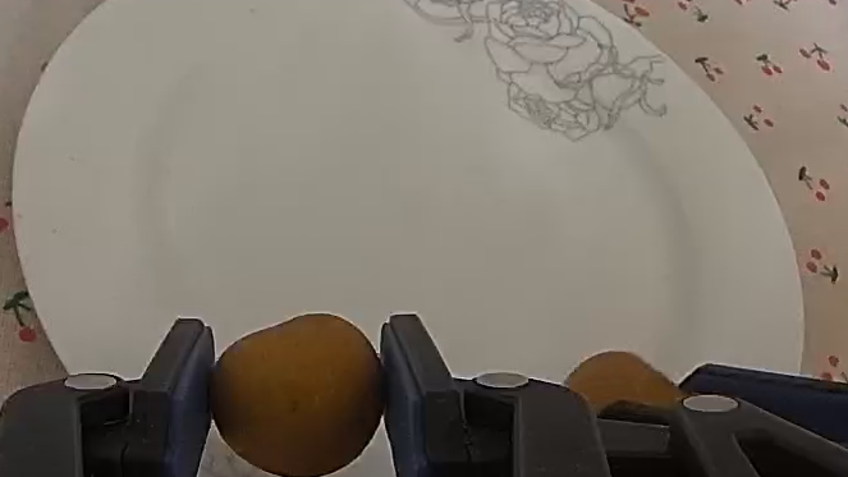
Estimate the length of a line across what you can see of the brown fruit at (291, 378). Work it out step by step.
Physical span ~ 2.3 cm
Endpoints: (273, 326), (326, 473)
Apparent span = sqrt((326 - 273)**2 + (473 - 326)**2) = 156 px
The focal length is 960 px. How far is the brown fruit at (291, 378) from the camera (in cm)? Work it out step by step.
Depth = focal length * physical span / apparent span = 960 * 2.3 / 156 = 14.2 cm
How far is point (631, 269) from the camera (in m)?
0.24
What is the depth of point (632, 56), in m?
0.29
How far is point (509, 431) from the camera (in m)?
0.10
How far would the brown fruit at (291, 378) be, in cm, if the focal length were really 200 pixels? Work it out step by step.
Depth = focal length * physical span / apparent span = 200 * 2.3 / 156 = 2.9 cm
